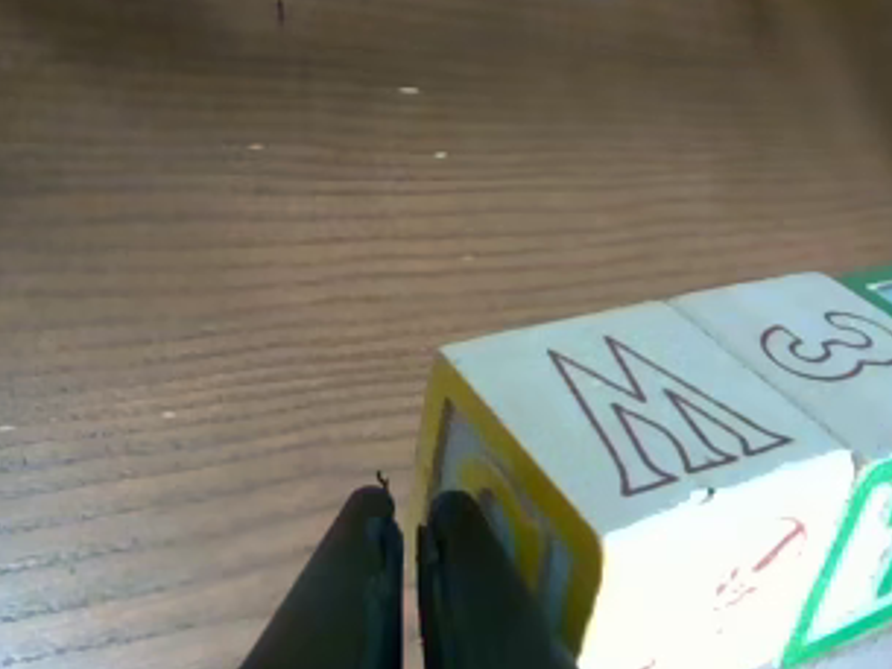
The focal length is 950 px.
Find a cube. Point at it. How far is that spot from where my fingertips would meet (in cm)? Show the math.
Where the fingertips would meet: at (407, 540), depth ≈ 9.5 cm
Cube: at (659, 480), depth ≈ 8.4 cm
Forward = object depth - fingertip depth = 8.4 - 9.5 = -1.1 cm
Right of the fingertips ≈ 2.3 cm
Down from the fingertips ≈ -0.9 cm
Distance = √(forward² + right² + down²) = √((-1.1)² + 2.3² + (-0.9)²) = 2.7 cm
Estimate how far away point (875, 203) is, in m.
0.37
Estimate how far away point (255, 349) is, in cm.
20.3
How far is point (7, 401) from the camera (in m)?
0.17
